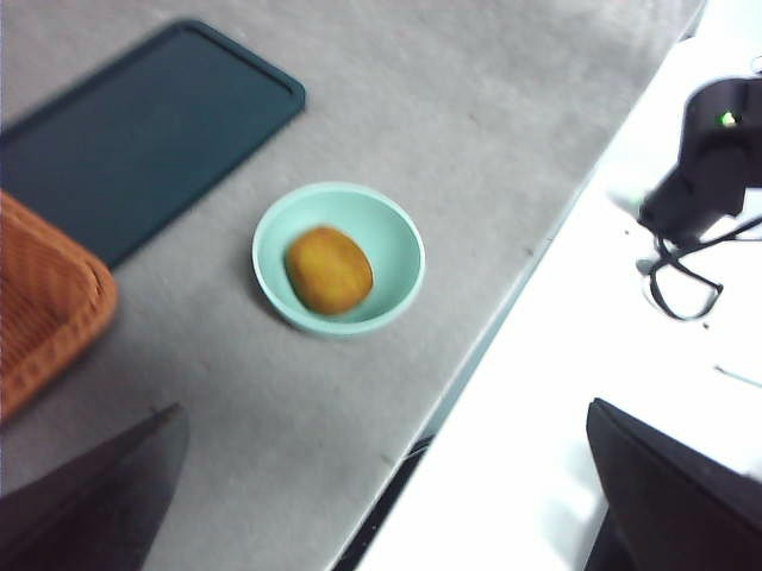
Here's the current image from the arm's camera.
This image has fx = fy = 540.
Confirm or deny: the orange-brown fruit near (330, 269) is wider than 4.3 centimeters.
yes
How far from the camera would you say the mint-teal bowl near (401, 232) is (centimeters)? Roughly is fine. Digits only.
42
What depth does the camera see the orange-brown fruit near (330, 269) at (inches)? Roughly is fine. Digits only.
15
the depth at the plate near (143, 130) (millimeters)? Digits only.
468
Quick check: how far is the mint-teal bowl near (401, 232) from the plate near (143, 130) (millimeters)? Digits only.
246
